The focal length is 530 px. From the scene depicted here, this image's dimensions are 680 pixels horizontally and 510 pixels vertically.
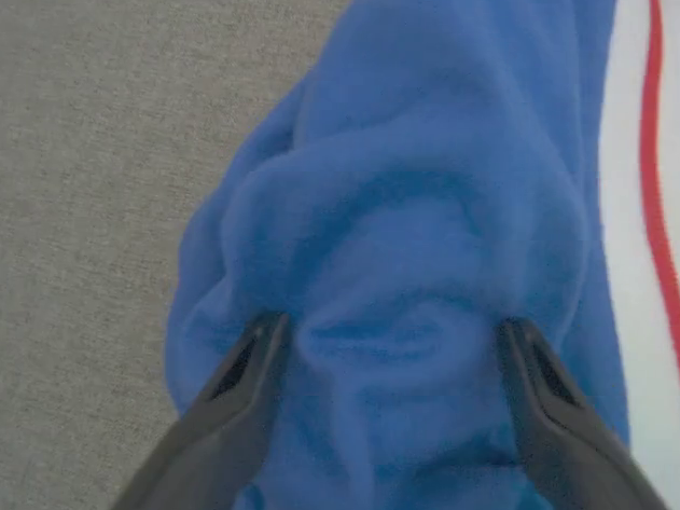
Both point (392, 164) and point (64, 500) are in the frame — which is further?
point (64, 500)

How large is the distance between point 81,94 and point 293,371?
0.16 metres

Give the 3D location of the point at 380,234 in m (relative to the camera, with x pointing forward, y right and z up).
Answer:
(0.100, 0.008, 0.004)

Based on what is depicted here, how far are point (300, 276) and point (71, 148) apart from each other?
0.14 m

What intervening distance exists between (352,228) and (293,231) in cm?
1.1

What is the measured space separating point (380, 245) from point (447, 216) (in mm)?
13

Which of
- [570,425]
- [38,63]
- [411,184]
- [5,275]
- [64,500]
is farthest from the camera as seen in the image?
[38,63]

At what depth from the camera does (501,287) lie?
0.325 ft

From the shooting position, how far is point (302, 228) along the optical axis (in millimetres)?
101

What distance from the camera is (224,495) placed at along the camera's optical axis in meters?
0.08

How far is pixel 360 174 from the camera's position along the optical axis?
0.10 m

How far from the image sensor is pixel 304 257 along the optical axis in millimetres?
103

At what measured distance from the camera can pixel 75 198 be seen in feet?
0.63

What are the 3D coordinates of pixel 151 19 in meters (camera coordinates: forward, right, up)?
(0.209, -0.071, 0.089)

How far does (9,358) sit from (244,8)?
0.487ft

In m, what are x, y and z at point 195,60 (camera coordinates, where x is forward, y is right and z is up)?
(0.199, -0.052, 0.070)

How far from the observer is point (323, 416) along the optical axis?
0.10 meters

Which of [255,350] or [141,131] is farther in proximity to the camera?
[141,131]

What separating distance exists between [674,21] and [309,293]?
107 mm

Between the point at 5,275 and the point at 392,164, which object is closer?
the point at 392,164

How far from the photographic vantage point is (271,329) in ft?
0.33

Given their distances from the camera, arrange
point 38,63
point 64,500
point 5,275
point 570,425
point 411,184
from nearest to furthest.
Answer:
1. point 570,425
2. point 411,184
3. point 64,500
4. point 5,275
5. point 38,63

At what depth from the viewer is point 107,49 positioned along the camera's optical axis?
0.21m
